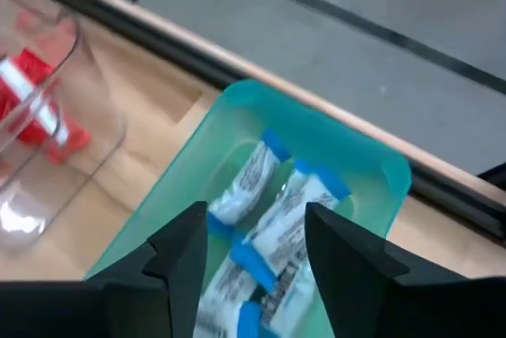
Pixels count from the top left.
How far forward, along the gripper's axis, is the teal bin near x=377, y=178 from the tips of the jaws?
~0.09 m

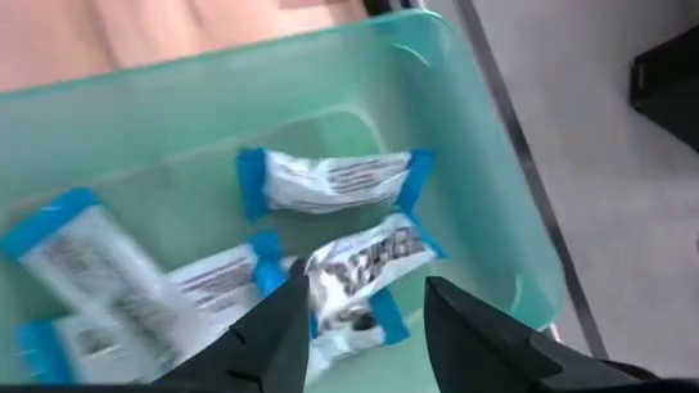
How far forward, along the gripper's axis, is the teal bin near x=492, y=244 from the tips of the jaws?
~0.07 m

